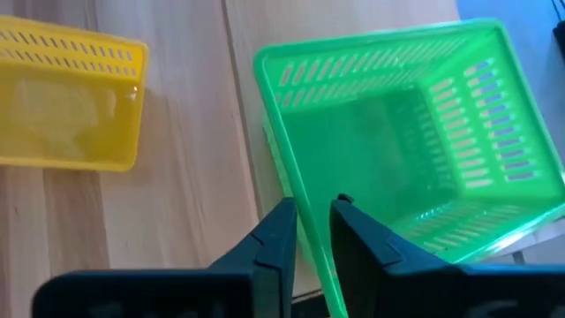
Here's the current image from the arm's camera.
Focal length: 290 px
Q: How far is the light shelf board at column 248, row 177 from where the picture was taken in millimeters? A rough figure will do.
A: About 311 mm from the camera.
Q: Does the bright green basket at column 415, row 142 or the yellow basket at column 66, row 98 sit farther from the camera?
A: The bright green basket sits farther back.
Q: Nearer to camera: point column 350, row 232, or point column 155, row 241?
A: Point column 350, row 232 is the nearer one.
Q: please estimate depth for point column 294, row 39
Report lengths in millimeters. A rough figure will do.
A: I'd say 365 mm.
